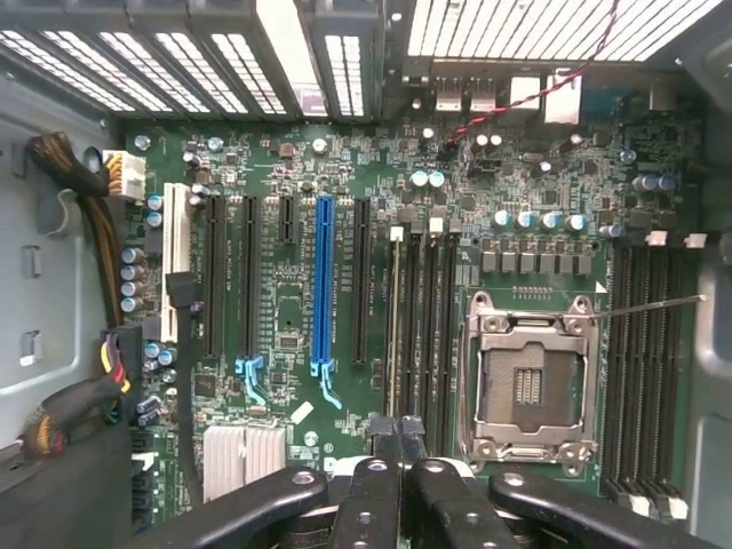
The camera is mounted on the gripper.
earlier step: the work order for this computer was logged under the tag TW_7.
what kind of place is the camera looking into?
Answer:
it's looking into an open computer case with a green circuit board inside.
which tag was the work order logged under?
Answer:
tag TW_7
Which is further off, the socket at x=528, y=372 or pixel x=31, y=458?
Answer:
The socket at x=528, y=372.
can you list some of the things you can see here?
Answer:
there's a green motherboard, a cpu socket, memory slots, expansion slots, a light-coloured heatsink, bundled cables and a black gripper.
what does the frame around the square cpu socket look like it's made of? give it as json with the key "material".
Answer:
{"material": "metal"}
